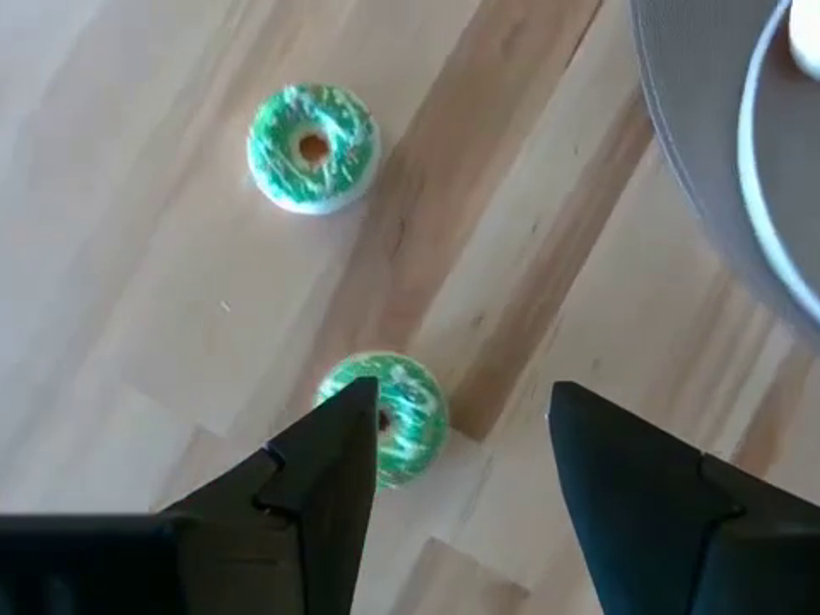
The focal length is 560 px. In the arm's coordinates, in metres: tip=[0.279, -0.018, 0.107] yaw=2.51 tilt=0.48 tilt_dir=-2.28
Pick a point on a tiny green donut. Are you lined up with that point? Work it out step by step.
Tiny green donut: pixel (397, 414)
Going straight down, the gripper lands at: (442, 399)
Gap right in the image ≈ -0.017 m
Gap up in the image ≈ -0.005 m
Image right, in the arm's axes = (cos(yaw), sin(yaw)) = (cos(2.51), sin(2.51)) = (-0.807, 0.590)
Image up, in the arm's axes = (-sin(yaw), cos(yaw)) = (-0.590, -0.807)
Move = gap right × image right + gap up × image up = -0.017 × (-0.807, 0.590) + (-0.005) × (-0.590, -0.807) = (0.017, -0.006) m
Goal = tip + move = (0.279, -0.018) + (0.017, -0.006) = (0.296, -0.024) m
Distance to move = √(0.017² + (-0.006)²) = 0.018 m
Lined up (within 0.02 m)? 0.018 < 0.02, so yes
